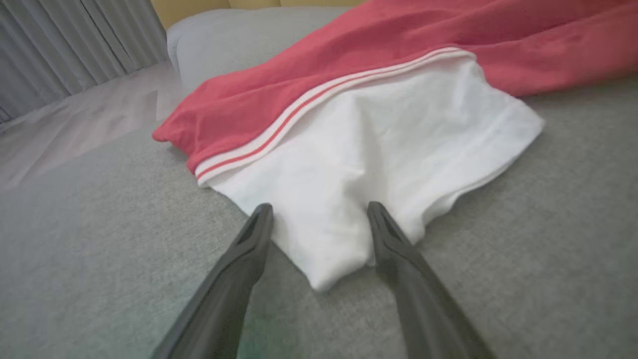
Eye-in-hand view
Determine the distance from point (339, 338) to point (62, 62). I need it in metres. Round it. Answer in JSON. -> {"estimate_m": 3.71}
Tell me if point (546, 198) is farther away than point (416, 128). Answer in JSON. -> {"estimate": false}
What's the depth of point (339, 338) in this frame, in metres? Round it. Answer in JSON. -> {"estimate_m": 0.07}
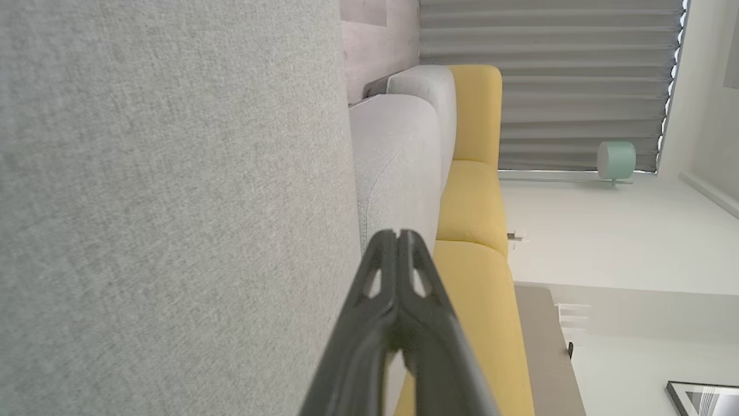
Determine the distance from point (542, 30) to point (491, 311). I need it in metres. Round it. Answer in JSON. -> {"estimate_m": 2.69}
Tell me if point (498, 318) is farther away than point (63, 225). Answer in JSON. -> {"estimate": true}
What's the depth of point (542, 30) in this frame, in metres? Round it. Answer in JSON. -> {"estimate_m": 3.14}
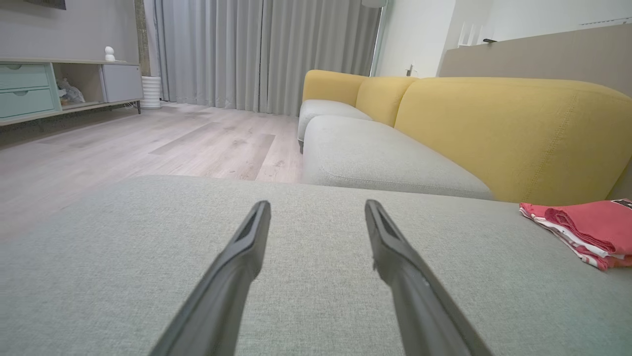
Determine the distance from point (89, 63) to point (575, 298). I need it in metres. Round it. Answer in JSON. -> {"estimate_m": 2.75}
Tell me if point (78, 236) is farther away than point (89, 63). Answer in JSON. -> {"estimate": false}
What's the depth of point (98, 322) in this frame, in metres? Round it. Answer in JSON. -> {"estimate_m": 0.18}
